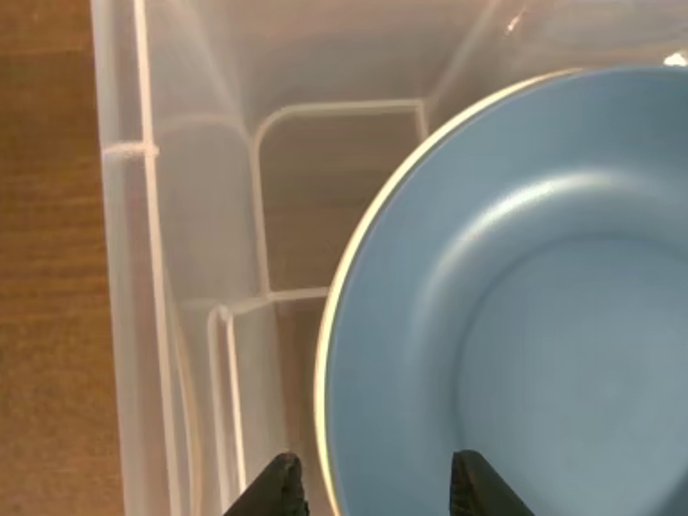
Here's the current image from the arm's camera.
Q1. Which side would I find the container at column 287, row 61 on relative to my fingers, left or right?
A1. left

Q2. How deep is the container at column 287, row 61 relative to the fingertips, in the gripper's pointing direction in meters?
A2. 0.181

